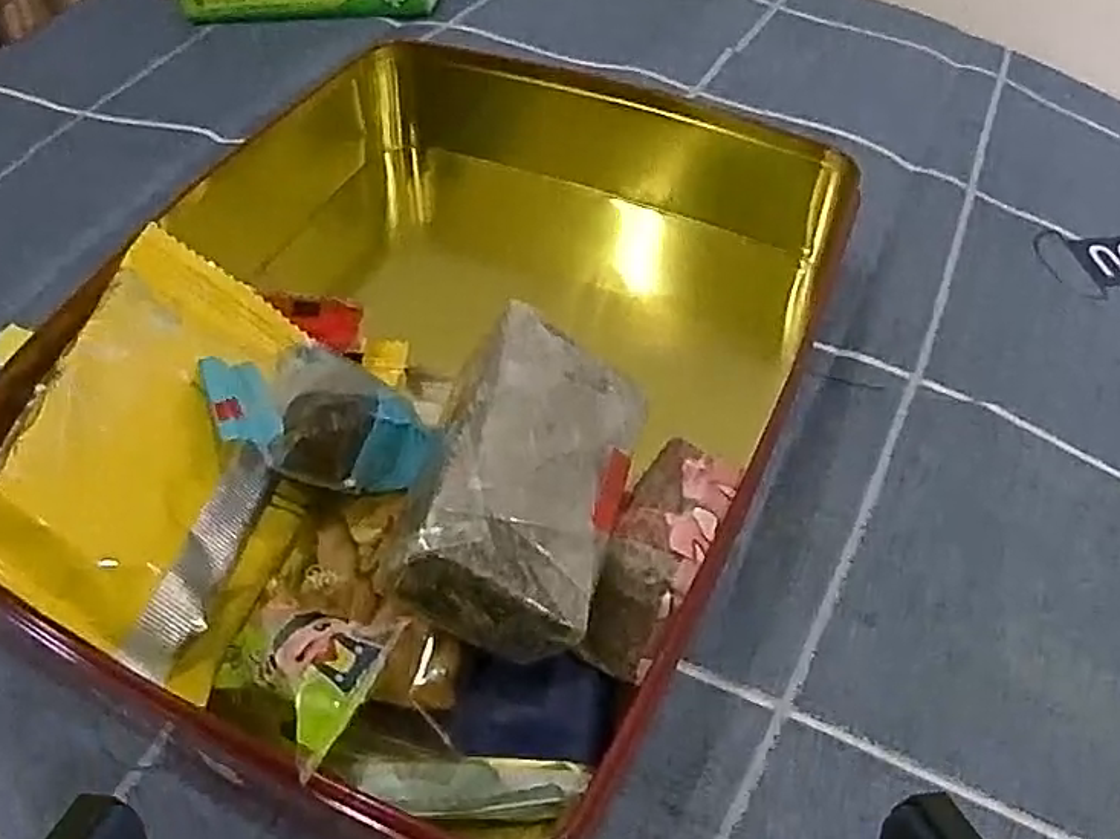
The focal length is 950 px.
For the grey foil-wrapped block, the width is 3 centimetres.
The estimated length of the grey foil-wrapped block is 6 centimetres.
The distance separating the yellow packet at x=106, y=479 and the grey foil-wrapped block at x=518, y=479 is roughly 8 centimetres.
